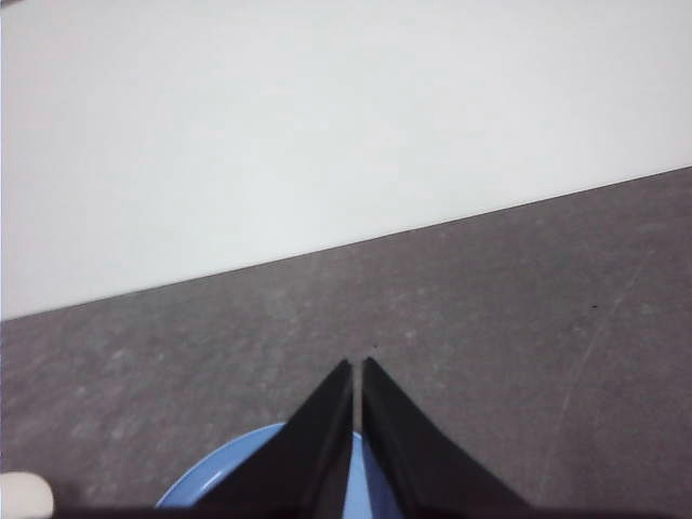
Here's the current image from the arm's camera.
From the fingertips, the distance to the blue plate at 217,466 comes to thirty-four centimetres.
